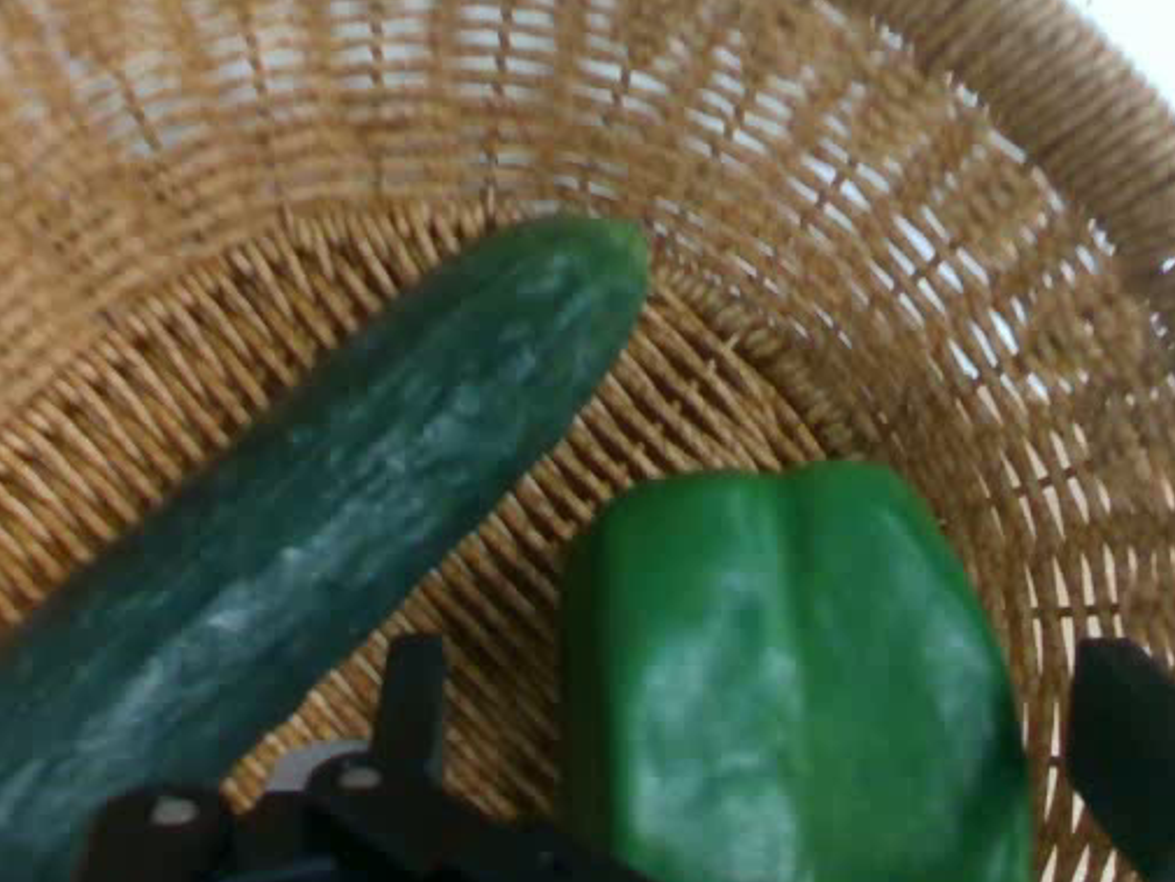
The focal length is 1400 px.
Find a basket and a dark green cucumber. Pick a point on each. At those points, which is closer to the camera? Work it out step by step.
Basket: pixel (238, 215), depth ≈ 27.2 cm
Dark green cucumber: pixel (285, 564), depth ≈ 20.7 cm
Comparison: 20.7 < 27.2
Closer: dark green cucumber
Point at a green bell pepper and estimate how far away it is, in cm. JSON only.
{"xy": [796, 634], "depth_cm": 19.6}
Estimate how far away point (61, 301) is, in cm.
26.4
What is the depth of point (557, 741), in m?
0.250
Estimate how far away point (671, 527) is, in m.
0.204
